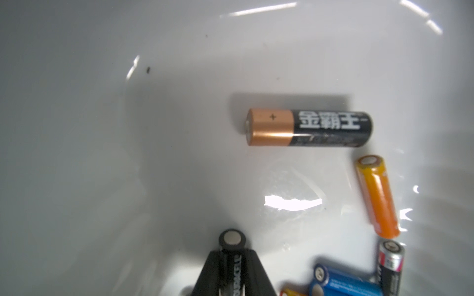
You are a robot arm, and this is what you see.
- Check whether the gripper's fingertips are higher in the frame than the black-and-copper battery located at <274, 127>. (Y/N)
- N.
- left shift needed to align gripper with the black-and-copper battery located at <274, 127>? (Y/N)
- N.
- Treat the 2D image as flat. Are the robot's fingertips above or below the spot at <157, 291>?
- Above.
